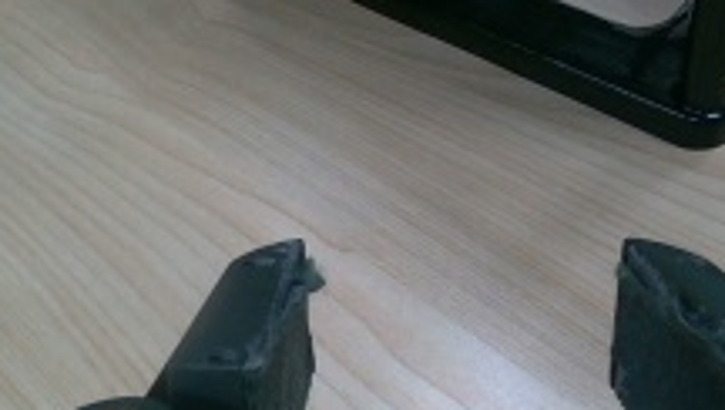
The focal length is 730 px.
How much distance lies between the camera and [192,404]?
0.071 metres

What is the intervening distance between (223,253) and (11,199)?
98 mm

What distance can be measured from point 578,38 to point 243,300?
0.201 meters

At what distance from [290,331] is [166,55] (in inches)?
10.12

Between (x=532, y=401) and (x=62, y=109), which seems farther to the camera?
(x=62, y=109)

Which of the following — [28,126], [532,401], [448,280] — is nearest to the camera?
[532,401]

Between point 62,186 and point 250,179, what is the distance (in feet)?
0.253

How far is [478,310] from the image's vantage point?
8.37 inches

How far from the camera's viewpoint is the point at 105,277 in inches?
9.99

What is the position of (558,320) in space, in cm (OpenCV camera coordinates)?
(5.6, 3.3, 20.4)

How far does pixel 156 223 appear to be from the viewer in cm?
26.3

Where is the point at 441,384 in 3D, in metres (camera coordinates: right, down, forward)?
(0.022, 0.051, 0.201)

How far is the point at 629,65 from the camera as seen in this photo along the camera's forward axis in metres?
0.240

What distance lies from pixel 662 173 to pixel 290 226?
4.81 inches

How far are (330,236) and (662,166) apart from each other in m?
0.109

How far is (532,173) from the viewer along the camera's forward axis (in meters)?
0.238

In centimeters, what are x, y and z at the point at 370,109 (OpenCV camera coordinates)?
(0.4, -3.5, 27.3)

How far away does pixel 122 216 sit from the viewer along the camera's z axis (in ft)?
0.882

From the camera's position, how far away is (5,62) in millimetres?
344

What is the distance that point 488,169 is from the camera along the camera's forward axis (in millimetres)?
243

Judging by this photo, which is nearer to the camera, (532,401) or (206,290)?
(532,401)

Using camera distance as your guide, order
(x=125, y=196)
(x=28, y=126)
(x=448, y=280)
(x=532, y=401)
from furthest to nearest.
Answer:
(x=28, y=126), (x=125, y=196), (x=448, y=280), (x=532, y=401)

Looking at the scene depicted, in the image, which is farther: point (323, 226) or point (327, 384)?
point (323, 226)
